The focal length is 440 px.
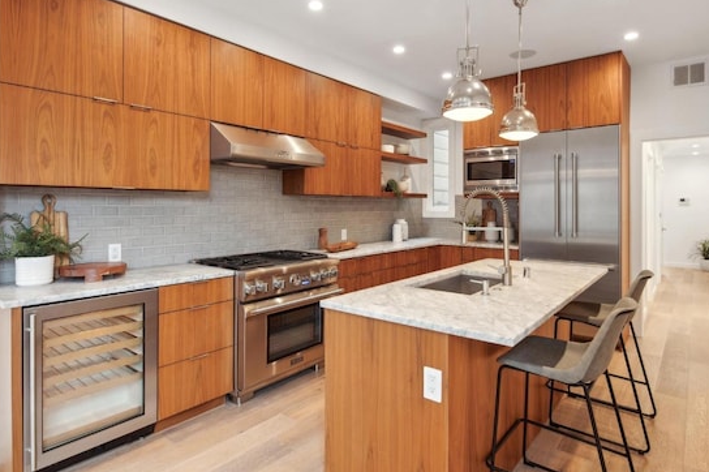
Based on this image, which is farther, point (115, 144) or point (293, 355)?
point (293, 355)

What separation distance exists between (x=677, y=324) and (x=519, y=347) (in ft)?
13.4

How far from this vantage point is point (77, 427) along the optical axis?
7.69ft

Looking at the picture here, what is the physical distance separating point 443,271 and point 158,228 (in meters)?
2.05

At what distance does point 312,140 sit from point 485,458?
293 cm

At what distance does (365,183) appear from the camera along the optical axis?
4611mm

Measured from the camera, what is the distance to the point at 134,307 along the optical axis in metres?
2.52

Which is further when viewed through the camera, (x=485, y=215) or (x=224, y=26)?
(x=485, y=215)

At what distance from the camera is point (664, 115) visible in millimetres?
4242

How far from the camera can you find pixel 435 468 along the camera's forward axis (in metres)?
1.68

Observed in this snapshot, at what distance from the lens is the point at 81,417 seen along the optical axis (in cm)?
238

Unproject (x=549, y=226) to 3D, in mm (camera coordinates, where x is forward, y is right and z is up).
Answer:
(4372, 1950, 96)

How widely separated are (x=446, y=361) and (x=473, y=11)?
267cm

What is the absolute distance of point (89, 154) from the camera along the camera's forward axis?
262cm

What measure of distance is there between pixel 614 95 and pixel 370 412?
12.2ft

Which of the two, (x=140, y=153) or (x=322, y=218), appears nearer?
(x=140, y=153)

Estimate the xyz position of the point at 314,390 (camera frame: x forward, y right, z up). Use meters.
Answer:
(3.26, -0.29, -1.14)

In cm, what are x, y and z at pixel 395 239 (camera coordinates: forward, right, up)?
(539, 50, -4)

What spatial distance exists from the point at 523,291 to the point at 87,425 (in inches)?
94.3

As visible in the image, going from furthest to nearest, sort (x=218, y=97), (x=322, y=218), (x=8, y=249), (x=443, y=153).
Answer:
(x=443, y=153) > (x=322, y=218) > (x=218, y=97) > (x=8, y=249)

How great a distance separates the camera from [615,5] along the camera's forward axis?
10.2 ft

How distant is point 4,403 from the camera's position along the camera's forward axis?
2.18 m

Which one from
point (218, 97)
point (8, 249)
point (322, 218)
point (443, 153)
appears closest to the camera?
point (8, 249)
